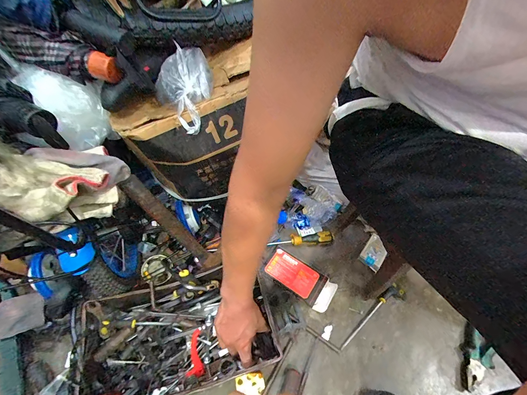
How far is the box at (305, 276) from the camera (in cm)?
65.0
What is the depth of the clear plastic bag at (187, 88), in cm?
47.1
